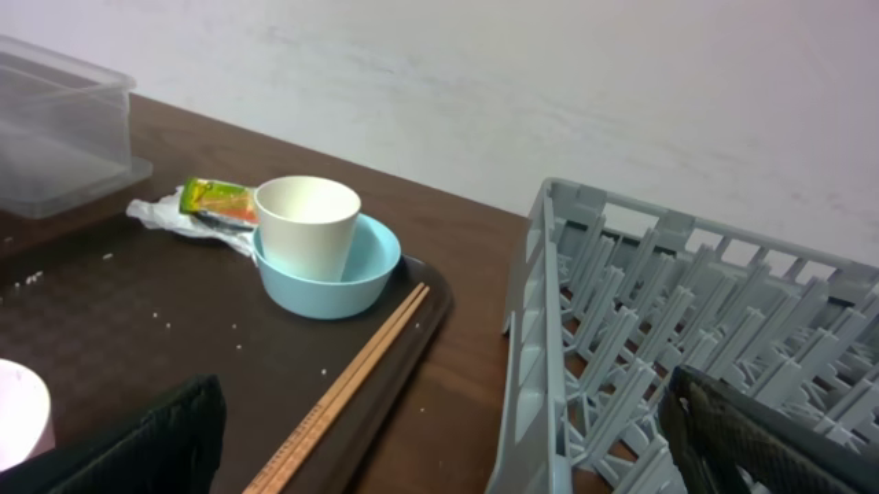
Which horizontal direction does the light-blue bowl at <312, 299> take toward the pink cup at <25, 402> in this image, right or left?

left

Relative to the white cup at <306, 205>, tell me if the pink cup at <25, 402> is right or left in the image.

left

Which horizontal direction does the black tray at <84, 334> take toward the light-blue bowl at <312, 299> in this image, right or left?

right

